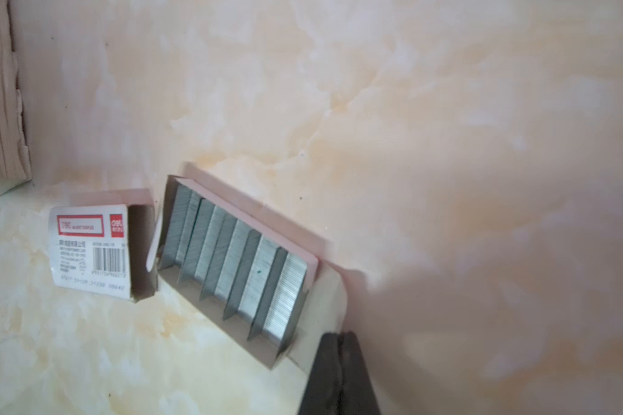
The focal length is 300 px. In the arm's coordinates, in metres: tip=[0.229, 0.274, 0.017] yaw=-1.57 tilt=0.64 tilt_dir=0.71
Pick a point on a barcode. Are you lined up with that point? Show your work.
Barcode: at (108, 258)
Spot straight below the gripper: (344, 336)
Offset right in the image ≈ -0.113 m
Offset up in the image ≈ 0.016 m
Image right, in the arm's axes = (cos(yaw), sin(yaw)) = (cos(-1.57), sin(-1.57)) = (0.001, -1.000)
Image up, in the arm's axes = (-sin(yaw), cos(yaw)) = (1.000, 0.001)
Move = offset right × image right + offset up × image up = -0.113 × (0.001, -1.000) + 0.016 × (1.000, 0.001) = (0.016, 0.113) m
Goal = tip + move = (0.229, 0.274) + (0.016, 0.113) = (0.245, 0.387) m
Length of the move = √(0.016² + 0.113²) = 0.114 m
Lined up (within 0.02 m)? 0.114 ≥ 0.02, so no
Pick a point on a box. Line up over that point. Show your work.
Box: at (101, 231)
Spot straight below the gripper: (344, 336)
Offset right in the image ≈ -0.118 m
Offset up in the image ≈ 0.027 m
Image right, in the arm's axes = (cos(yaw), sin(yaw)) = (cos(-1.57), sin(-1.57)) = (0.001, -1.000)
Image up, in the arm's axes = (-sin(yaw), cos(yaw)) = (1.000, 0.001)
Move = offset right × image right + offset up × image up = -0.118 × (0.001, -1.000) + 0.027 × (1.000, 0.001) = (0.027, 0.118) m
Goal = tip + move = (0.229, 0.274) + (0.027, 0.118) = (0.256, 0.392) m
Length of the move = √(0.027² + 0.118²) = 0.121 m
Already lined up (within 0.02 m)? 0.121 ≥ 0.02, so no
